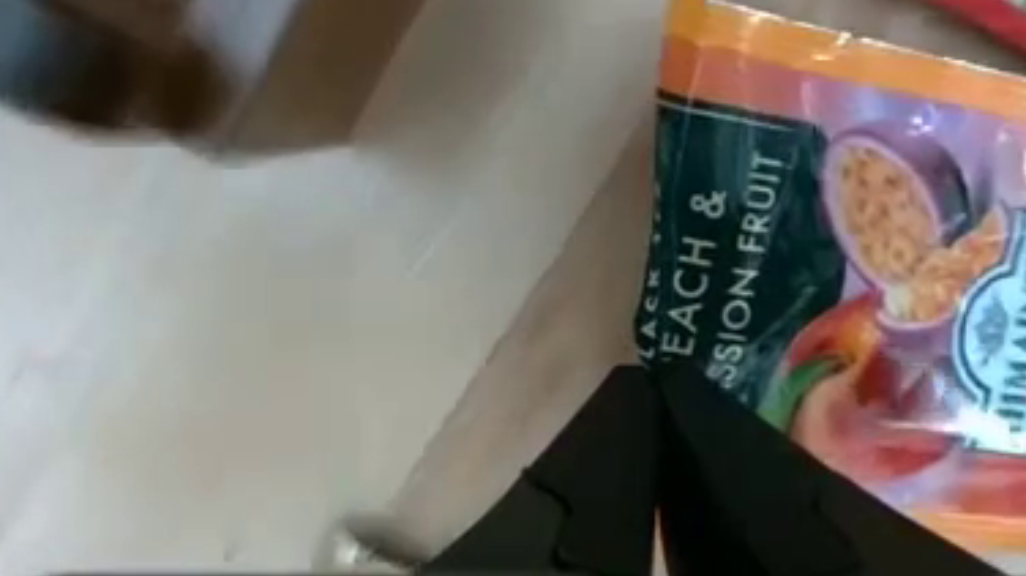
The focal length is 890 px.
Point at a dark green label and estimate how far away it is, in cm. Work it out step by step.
Location: (746, 263)
Endpoints: (650, 247), (845, 268)
Span in pixels = sqrt((845 - 650)^2 + (268 - 247)^2) = 196 px
True span ≈ 2.5 cm
Distance from the camera = focal length * true span / span in pixels = 890 * 2.5 / 196 = 11.4 cm
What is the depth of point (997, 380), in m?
0.12
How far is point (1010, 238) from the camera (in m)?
0.11
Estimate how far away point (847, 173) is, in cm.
10.9
